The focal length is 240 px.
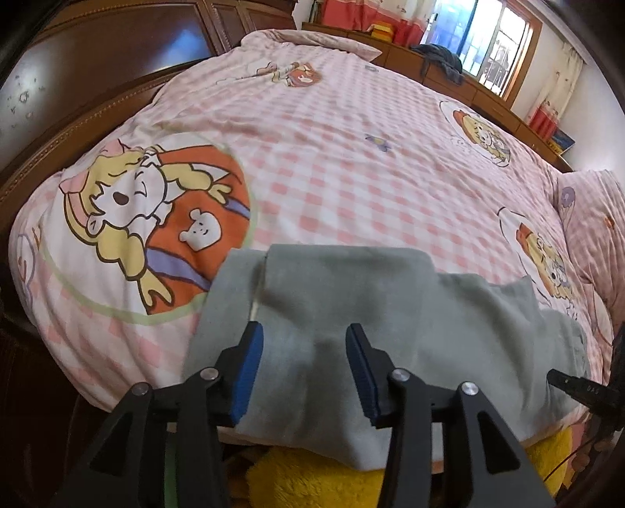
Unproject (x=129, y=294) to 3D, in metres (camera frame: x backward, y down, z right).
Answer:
(-0.144, 0.020, -0.129)

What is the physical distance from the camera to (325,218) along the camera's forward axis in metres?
0.23

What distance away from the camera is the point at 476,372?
15.8 centimetres

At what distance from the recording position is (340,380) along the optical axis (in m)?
0.13

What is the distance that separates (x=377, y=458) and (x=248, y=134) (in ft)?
1.25

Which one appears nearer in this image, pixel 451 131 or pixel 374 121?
pixel 374 121

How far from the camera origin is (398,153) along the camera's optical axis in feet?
1.21

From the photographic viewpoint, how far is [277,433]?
0.396 feet

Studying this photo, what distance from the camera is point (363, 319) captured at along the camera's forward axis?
145 mm

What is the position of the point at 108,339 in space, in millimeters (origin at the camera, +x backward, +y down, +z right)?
(-132, 55, -148)

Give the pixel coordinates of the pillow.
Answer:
[598,219]

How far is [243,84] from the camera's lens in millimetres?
404

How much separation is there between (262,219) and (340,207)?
0.09m

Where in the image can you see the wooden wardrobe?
[98, 59]

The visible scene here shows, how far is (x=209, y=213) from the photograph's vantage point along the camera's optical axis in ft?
0.65

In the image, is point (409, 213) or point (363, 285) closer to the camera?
point (363, 285)

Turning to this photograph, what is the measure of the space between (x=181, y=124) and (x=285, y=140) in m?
0.16

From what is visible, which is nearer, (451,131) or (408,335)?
(408,335)

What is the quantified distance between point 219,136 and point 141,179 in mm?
129
